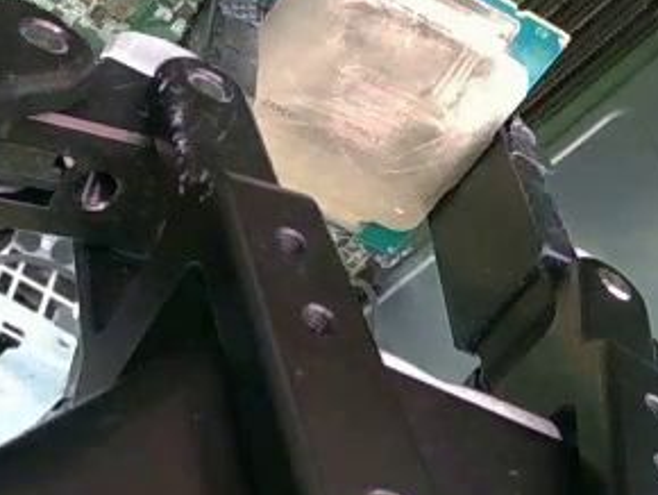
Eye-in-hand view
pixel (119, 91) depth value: 11 cm.
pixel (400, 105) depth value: 14 cm.
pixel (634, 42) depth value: 28 cm.
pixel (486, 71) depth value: 14 cm.
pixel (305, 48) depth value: 13 cm.
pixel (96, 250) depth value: 11 cm.
